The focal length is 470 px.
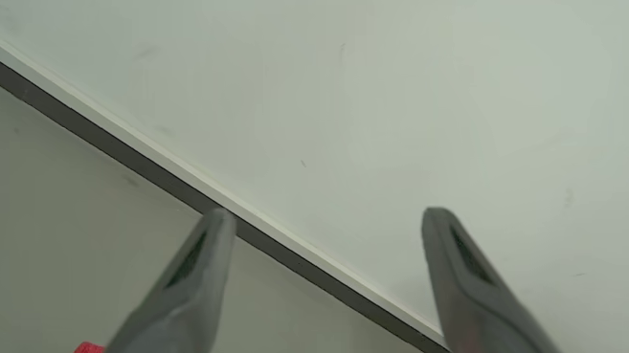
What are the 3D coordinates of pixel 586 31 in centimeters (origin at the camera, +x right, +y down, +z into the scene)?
(34.8, -18.6, 59.3)

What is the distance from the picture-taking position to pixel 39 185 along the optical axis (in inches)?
25.43

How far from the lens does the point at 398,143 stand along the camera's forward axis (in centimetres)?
71.0

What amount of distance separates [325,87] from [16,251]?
453 mm

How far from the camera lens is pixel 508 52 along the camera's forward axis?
61.7 centimetres

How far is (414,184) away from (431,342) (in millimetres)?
395

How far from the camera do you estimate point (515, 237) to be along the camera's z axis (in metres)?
0.792

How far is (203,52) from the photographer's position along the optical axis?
65.4cm

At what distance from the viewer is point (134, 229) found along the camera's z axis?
70.6cm

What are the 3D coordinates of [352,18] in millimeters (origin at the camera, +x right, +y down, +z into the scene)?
(50, -205, 611)

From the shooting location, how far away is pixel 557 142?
685 mm

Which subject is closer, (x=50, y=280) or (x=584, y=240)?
(x=50, y=280)

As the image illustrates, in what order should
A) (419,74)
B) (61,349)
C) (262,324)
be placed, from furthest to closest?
1. (262,324)
2. (419,74)
3. (61,349)

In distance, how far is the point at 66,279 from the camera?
1.925ft

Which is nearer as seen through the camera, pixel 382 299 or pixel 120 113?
pixel 120 113

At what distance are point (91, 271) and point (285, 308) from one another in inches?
12.89

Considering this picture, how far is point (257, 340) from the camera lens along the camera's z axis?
2.374 ft

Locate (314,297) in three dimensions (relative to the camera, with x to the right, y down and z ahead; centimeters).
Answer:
(0.1, 22.6, 87.2)

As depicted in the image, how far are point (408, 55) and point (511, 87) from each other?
152mm

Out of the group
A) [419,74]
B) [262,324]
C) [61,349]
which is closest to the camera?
[61,349]

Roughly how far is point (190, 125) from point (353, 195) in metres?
0.282

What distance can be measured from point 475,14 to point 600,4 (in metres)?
0.152

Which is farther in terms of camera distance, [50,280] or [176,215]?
[176,215]
